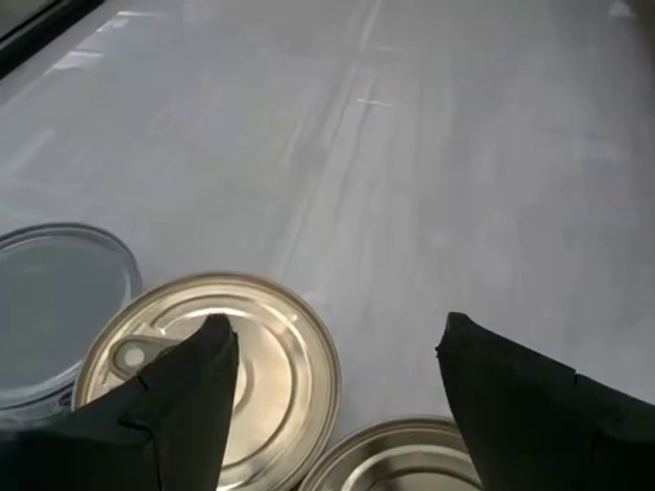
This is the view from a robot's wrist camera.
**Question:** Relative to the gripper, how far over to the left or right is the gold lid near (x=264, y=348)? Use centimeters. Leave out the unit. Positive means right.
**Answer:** -2.1

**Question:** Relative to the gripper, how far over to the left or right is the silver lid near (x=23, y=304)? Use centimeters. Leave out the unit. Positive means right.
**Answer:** -11.9

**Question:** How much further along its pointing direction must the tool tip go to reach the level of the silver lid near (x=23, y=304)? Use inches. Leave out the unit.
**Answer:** 2.7

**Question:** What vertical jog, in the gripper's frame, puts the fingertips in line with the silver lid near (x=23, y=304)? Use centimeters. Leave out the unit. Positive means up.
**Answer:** -2.3

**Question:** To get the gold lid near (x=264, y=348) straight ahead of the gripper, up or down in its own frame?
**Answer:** down

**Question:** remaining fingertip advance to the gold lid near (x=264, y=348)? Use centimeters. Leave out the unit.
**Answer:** 4.3

